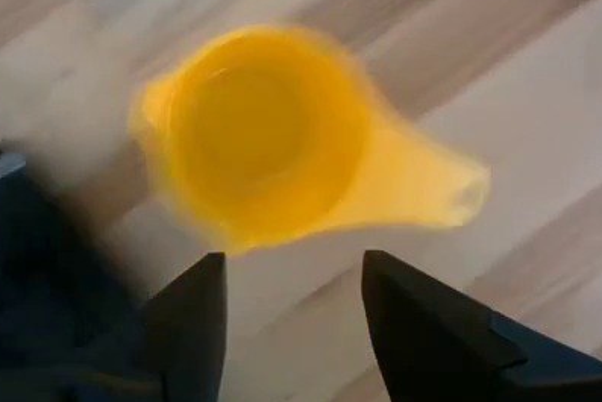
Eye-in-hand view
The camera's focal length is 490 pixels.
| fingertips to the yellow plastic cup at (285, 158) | 12.1 cm |
